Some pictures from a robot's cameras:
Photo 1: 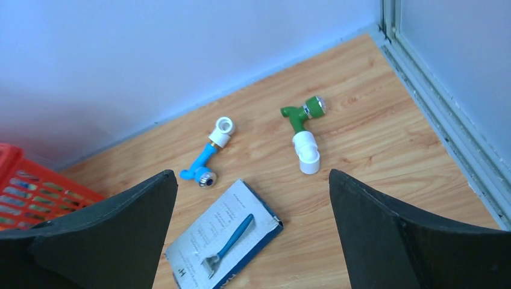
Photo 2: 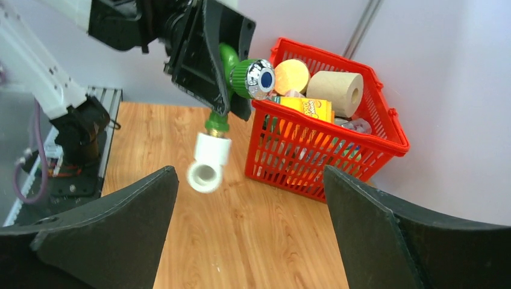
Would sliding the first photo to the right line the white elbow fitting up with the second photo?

no

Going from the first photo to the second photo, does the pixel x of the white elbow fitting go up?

no

